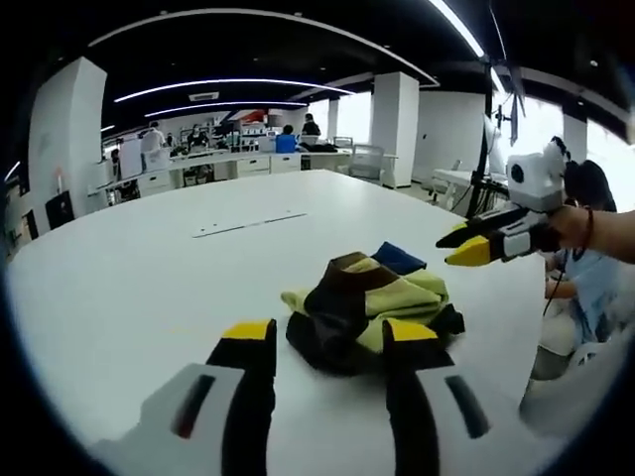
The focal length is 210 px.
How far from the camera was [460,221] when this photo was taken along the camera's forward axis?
0.55 m

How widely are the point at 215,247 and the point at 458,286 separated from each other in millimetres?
444

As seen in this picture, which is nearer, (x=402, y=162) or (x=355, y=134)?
(x=402, y=162)

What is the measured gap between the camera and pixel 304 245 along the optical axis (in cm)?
39.3

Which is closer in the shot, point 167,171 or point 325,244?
point 325,244

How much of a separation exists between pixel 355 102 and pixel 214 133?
3.94 metres

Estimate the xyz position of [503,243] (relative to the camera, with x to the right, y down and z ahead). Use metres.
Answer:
(0.179, 0.008, 0.156)

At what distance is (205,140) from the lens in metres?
4.51

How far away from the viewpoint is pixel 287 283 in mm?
293

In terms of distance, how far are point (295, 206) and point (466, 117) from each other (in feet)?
15.40

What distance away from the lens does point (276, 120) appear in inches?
202.49

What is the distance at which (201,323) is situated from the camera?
207 millimetres

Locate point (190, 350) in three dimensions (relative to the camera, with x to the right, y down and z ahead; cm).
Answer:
(-15.1, 12.8, 17.1)

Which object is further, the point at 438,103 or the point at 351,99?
the point at 351,99

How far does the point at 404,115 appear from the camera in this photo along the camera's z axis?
141.86 inches

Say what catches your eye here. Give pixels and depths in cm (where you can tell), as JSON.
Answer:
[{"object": "broad table", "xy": [129, 288]}, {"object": "thin line marking", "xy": [248, 224], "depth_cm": 46.6}, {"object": "crumpled garment", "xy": [372, 297], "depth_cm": 18.1}]

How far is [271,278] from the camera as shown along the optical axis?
30.2cm

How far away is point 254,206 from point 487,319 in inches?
23.70
